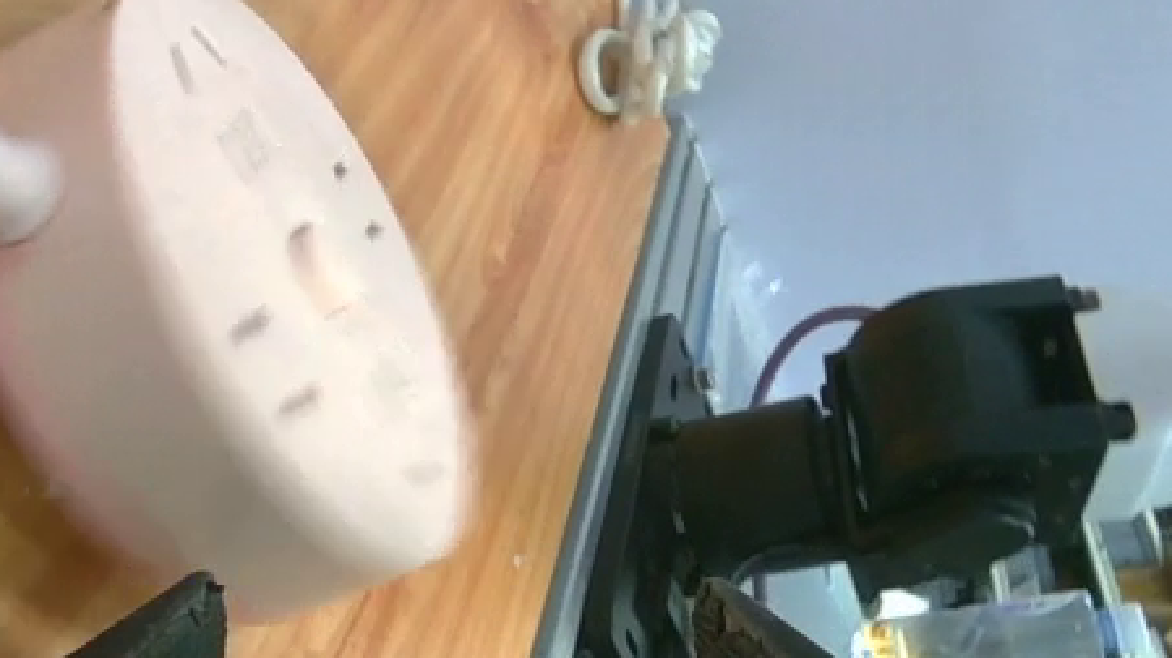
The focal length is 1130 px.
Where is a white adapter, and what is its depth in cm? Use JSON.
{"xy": [204, 322], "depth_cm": 14.2}
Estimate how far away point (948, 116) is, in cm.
62.8
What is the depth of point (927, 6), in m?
0.597
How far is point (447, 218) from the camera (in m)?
0.319
